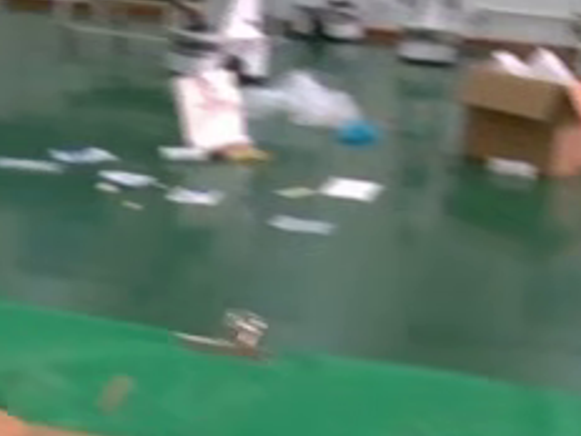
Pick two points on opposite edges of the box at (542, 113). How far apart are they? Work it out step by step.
True size ≈ 34.2 cm
Edge pixels: (536, 164), (547, 80)
Size in pixels = √((547 − 536)² + (164 − 80)²) = 85 px
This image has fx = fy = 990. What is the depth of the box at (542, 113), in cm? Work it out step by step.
Distance = focal length × true size / size in pixels = 990 × 34.2 / 85 = 398.3 cm
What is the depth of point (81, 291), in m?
2.775
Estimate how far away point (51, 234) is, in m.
3.150
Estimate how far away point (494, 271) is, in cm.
316.4
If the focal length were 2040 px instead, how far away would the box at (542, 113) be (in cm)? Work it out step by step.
Distance = focal length × true size / size in pixels = 2040 × 34.2 / 85 = 820.8 cm
